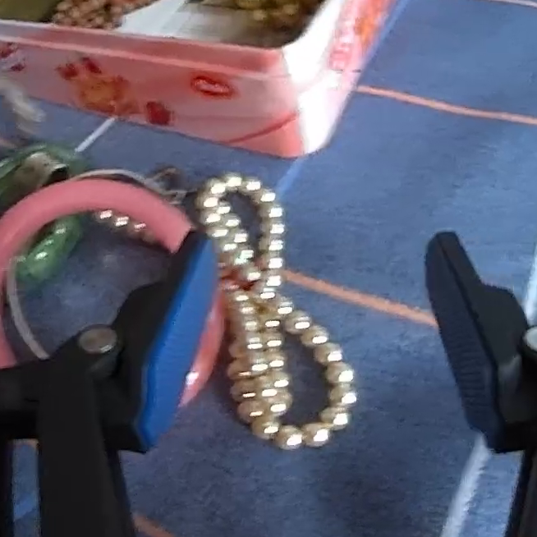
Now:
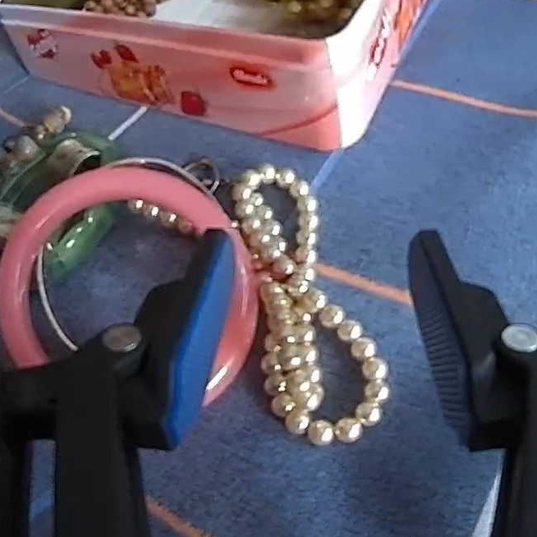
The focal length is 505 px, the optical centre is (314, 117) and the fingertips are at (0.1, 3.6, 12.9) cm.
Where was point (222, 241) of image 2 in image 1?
[202, 243]
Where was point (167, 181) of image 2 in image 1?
[132, 191]
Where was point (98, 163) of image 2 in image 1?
[65, 176]
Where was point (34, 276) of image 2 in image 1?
[4, 289]
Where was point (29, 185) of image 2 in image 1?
out of view
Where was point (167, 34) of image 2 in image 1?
[131, 45]
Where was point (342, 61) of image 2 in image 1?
[302, 68]
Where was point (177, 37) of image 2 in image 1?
[141, 48]
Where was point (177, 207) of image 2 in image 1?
[143, 217]
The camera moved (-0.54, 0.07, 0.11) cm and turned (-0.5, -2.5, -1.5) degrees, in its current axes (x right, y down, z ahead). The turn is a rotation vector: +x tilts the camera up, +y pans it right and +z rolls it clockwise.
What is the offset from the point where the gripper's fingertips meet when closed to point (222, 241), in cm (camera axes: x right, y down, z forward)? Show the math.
In image 1: (202, 243)
Lens distortion: too large to triangulate
Depth by eye ≈ 10.6 cm
Right of the camera = (x − centre x) × depth ÷ focal length = (222 − 314) × 10.6 ÷ 505 = -1.9 cm
Down from the camera = (y − centre y) × depth ÷ focal length = (241 − 117) × 10.6 ÷ 505 = 2.6 cm
From the fingertips = (right, down, depth) − fingertips = (-1.9, 2.6, 10.6) − (0.1, 3.6, 12.9) = (-2.0, -1.0, -2.3) cm
Between the fingers? maybe
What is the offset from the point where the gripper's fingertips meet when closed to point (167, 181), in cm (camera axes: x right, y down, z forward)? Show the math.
In image 1: (132, 191)
Lens distortion: too large to triangulate
Depth by eye ≈ 14.3 cm
Right of the camera ≈ -4.3 cm
Down from the camera ≈ 1.9 cm
From the fingertips = (right, down, depth) − fingertips = (-4.3, 1.9, 14.3) − (0.1, 3.6, 12.9) = (-4.4, -1.7, 1.4) cm
Between the fingers? no
